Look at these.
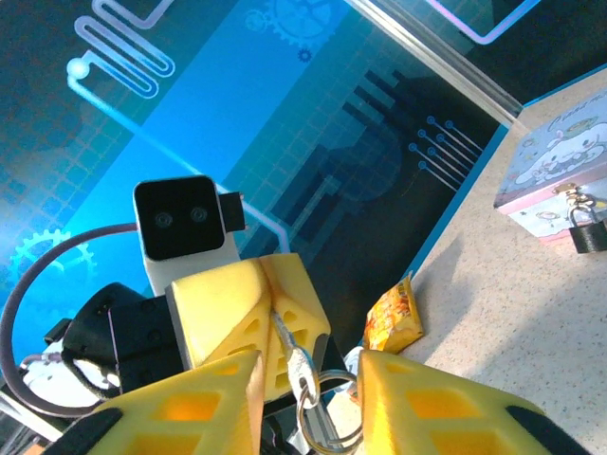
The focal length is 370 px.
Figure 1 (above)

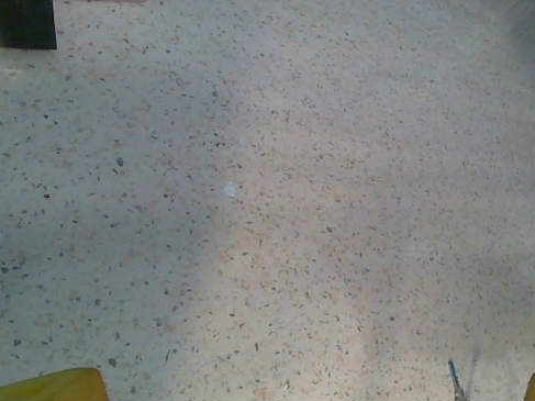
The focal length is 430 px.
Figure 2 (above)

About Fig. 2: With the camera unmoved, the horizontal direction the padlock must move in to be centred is right.
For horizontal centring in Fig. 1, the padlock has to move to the left.
